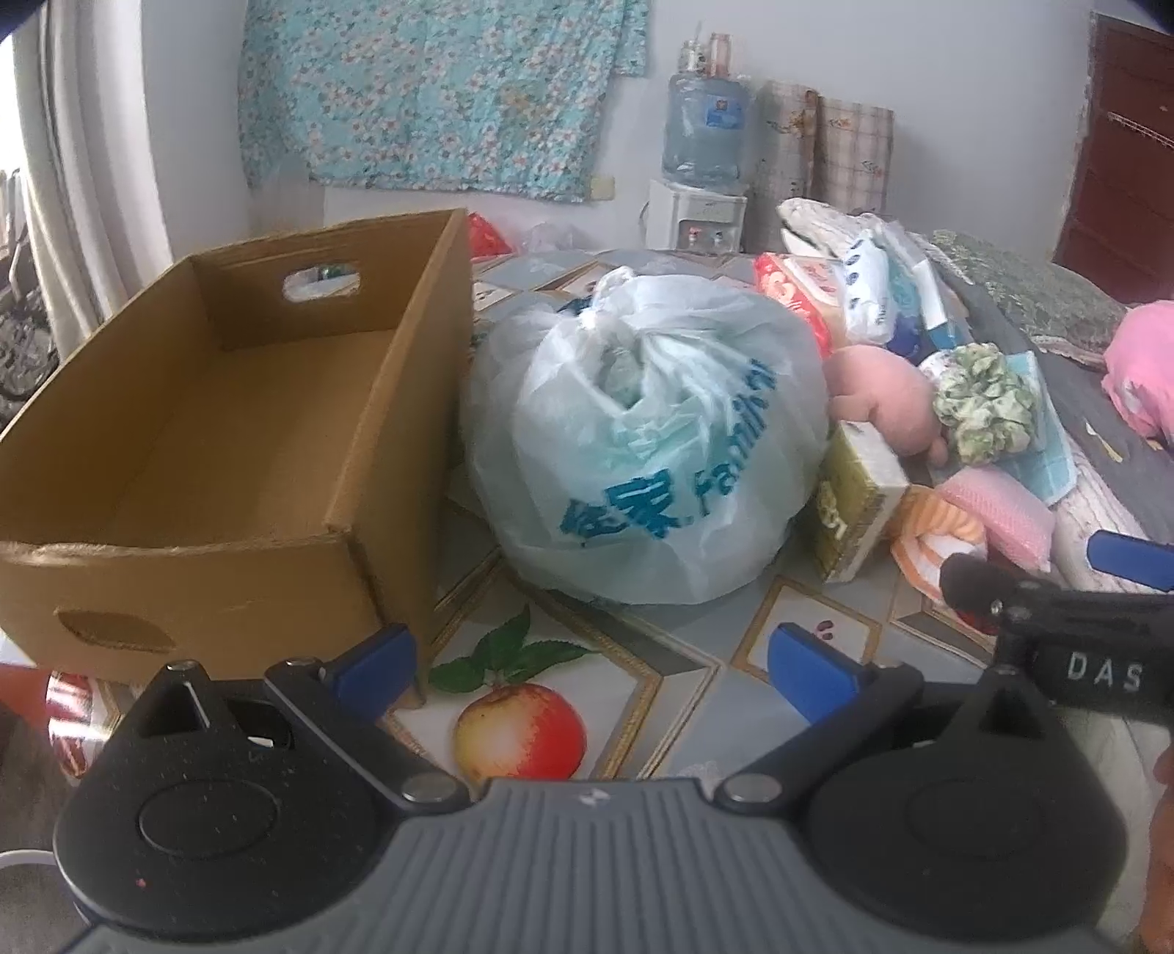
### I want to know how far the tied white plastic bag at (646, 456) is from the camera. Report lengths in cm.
23.6 cm

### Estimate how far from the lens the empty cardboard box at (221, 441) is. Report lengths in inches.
14.3 in

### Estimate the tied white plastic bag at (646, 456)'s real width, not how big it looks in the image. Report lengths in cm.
19.3 cm

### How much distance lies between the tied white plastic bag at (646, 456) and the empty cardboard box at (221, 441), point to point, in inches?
13.4 in

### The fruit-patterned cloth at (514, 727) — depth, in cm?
23.1 cm

